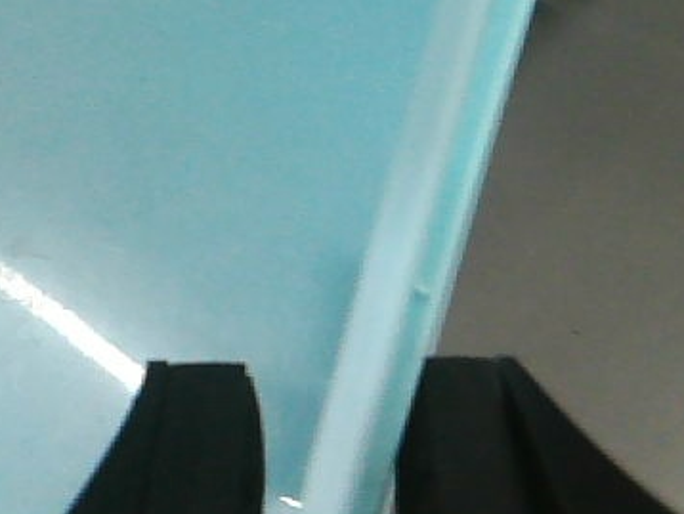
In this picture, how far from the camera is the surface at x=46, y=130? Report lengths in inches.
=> Estimated at 8.1 inches.
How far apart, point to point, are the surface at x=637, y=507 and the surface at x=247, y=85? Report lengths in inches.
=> I'd say 5.6 inches.
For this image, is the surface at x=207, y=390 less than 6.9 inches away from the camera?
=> Yes.
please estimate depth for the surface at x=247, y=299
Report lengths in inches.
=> Roughly 7.9 inches.
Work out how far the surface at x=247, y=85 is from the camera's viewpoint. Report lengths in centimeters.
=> Approximately 20.6 centimeters.
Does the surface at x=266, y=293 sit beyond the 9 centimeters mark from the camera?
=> Yes.
